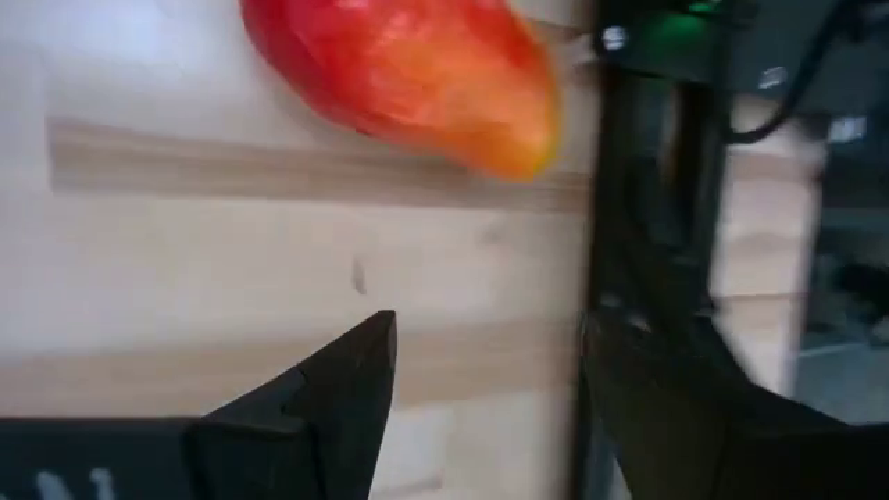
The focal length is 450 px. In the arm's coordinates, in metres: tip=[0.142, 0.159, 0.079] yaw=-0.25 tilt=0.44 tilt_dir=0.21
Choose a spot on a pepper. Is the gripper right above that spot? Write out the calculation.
Pepper: at (416, 70)
Going straight down, the gripper lands at: (388, 257)
Offset right in the image ~ -0.001 m
Offset up in the image ~ 0.070 m
Image right, in the arm's axes = (cos(yaw), sin(yaw)) = (cos(-0.25), sin(-0.25)) = (0.969, -0.247)
Image up, in the arm's axes = (-sin(yaw), cos(yaw)) = (0.247, 0.969)
Move = offset right * image right + offset up * image up = -0.001 * (0.969, -0.247) + 0.070 * (0.247, 0.969) = (0.016, 0.068) m
Goal = tip + move = (0.142, 0.159) + (0.016, 0.068) = (0.158, 0.227) m
Length of the move = sqrt(0.016**2 + 0.068**2) = 0.070 m
Lined up (within 0.02 m)? 0.070 >= 0.02, so no
